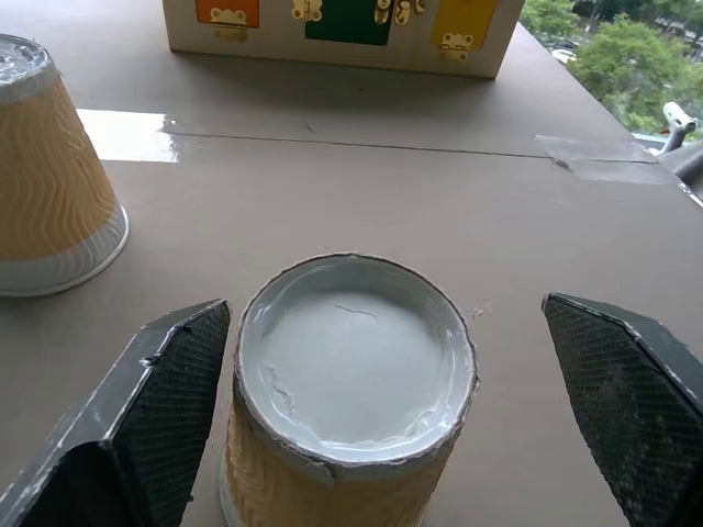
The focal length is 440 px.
the spot at pixel [212, 71] vs the spot at pixel [332, 130] nearer: the spot at pixel [332, 130]
the spot at pixel [667, 411] distance from viewpoint: 0.063 metres
the spot at pixel [309, 311] z-depth: 0.097 metres
